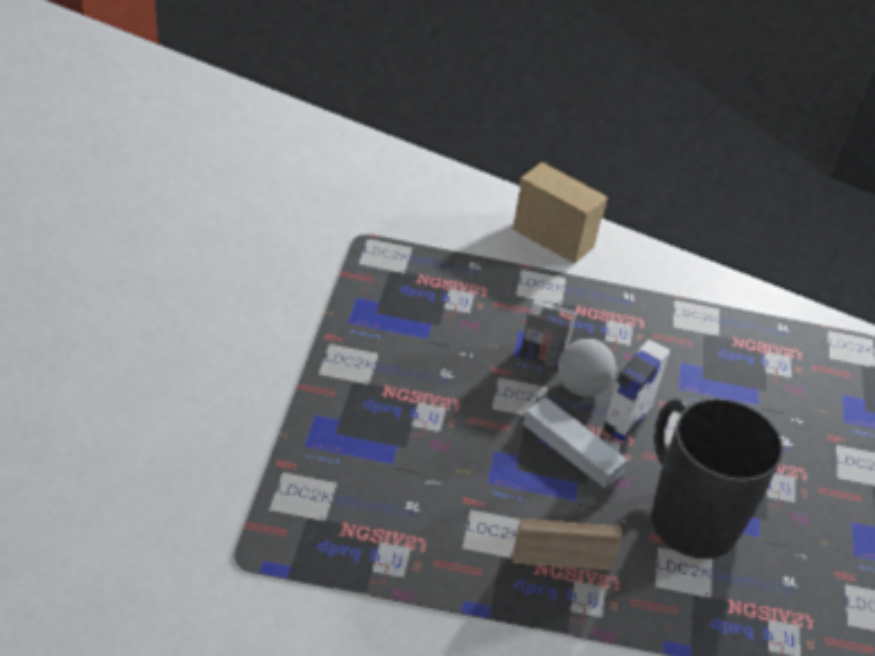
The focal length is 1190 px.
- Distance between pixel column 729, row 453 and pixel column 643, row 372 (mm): 97 mm
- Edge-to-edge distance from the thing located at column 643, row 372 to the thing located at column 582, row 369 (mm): 16 mm
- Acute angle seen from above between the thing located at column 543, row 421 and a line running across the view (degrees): 45°
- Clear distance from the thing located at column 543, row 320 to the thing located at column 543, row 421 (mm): 55 mm
